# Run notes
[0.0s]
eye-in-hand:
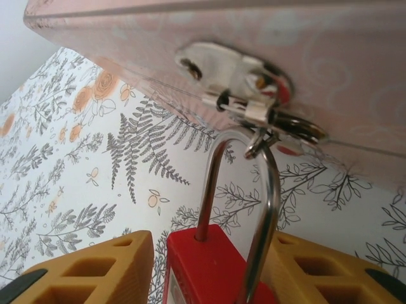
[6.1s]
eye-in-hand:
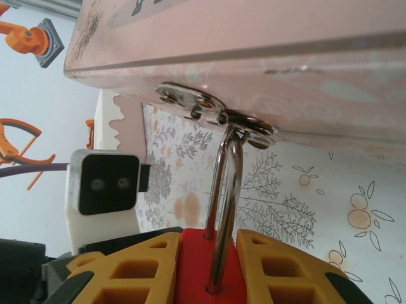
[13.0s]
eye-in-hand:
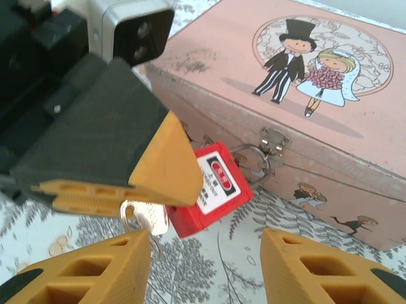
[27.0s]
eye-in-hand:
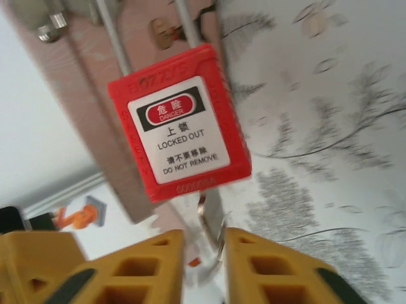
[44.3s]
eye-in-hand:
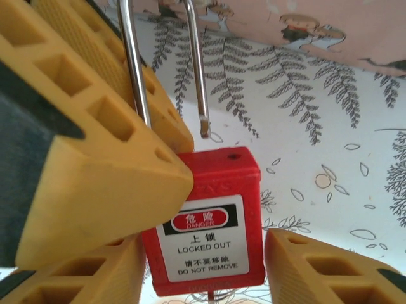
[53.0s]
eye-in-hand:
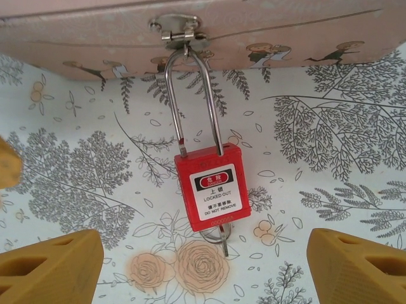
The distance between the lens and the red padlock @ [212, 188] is 147 millimetres.
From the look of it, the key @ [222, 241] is 176 millimetres from the camera.
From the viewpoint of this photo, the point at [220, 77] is 177 millimetres away.
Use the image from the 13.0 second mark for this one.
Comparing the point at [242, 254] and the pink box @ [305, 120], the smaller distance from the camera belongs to the pink box @ [305, 120].
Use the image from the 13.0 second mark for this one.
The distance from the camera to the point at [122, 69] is 105 millimetres.
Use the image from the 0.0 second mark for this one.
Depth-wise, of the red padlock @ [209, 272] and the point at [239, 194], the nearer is the red padlock @ [209, 272].
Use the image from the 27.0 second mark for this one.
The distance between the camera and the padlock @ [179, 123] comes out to 76 millimetres.
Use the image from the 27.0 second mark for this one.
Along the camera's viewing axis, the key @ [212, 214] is 97 millimetres out.
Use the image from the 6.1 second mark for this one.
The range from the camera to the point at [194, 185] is 325 millimetres.
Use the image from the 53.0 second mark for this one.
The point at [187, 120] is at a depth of 181 millimetres.
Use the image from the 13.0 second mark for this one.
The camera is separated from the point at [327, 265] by 72 millimetres.
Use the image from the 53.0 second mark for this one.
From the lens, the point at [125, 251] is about 188 millimetres away.
